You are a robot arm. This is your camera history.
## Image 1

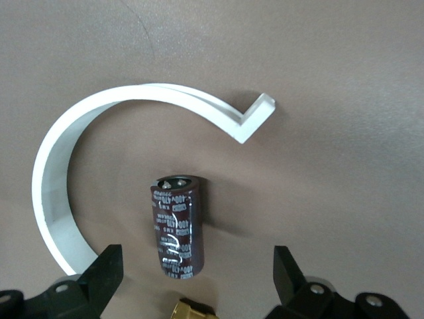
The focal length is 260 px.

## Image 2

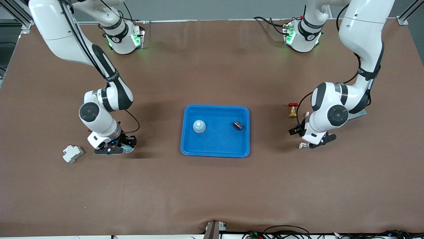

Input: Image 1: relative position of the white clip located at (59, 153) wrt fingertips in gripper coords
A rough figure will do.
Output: 9 centimeters to the left, 7 centimeters up and 0 centimeters forward
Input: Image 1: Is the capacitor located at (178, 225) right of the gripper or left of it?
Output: left
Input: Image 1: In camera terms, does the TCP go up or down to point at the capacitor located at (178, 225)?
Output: up
